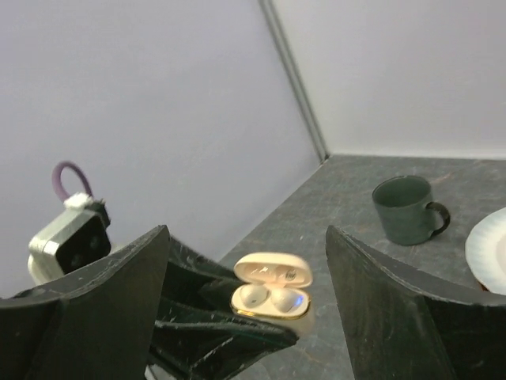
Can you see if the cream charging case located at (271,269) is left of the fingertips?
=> No
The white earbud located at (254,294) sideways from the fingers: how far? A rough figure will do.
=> 4mm to the right
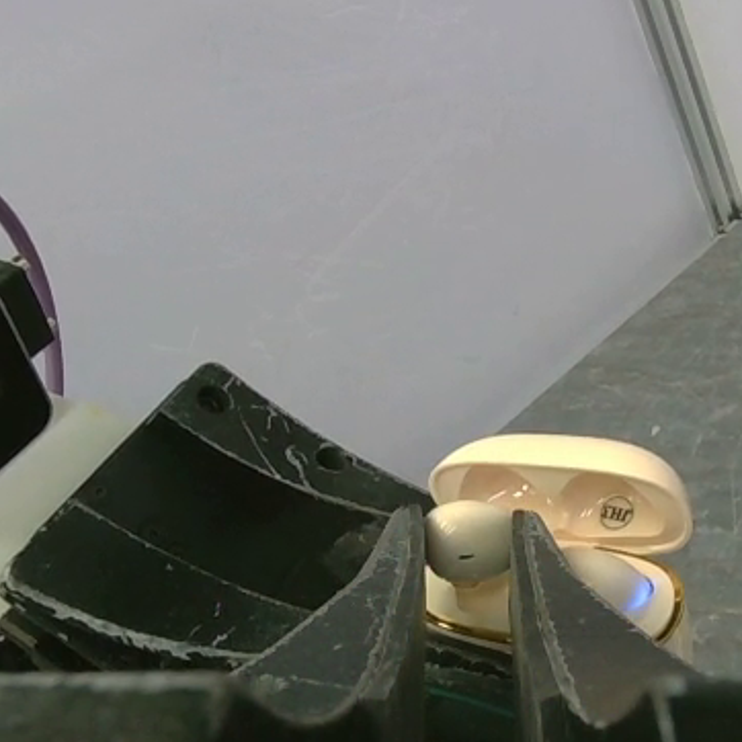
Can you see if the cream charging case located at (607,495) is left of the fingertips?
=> No
